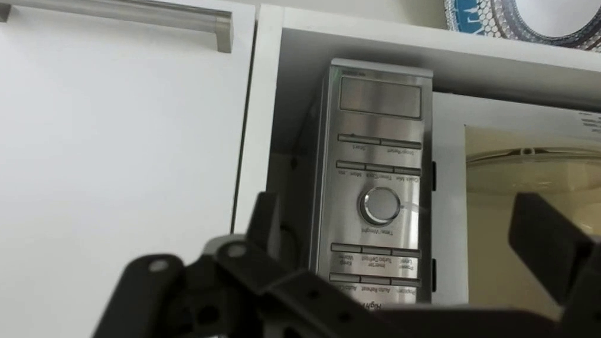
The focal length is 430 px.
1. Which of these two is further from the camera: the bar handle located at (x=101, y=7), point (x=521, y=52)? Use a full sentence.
From the camera's viewpoint, the farther of the bar handle located at (x=101, y=7) and point (x=521, y=52) is point (x=521, y=52).
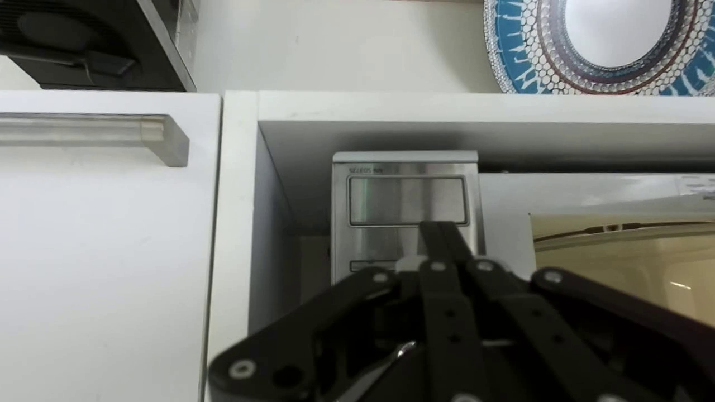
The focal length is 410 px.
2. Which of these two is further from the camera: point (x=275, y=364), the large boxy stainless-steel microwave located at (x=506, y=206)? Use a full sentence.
From the camera's viewpoint, the farther of point (x=275, y=364) and the large boxy stainless-steel microwave located at (x=506, y=206) is the large boxy stainless-steel microwave located at (x=506, y=206).
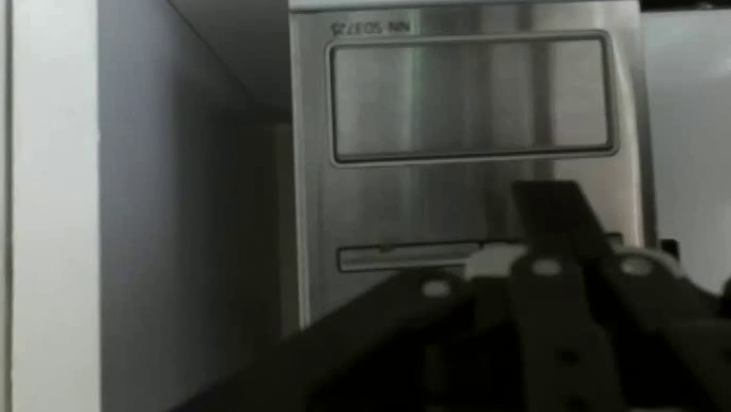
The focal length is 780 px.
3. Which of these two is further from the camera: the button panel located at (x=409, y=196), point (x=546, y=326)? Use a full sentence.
From the camera's viewpoint, the farther of the button panel located at (x=409, y=196) and point (x=546, y=326) is the button panel located at (x=409, y=196).
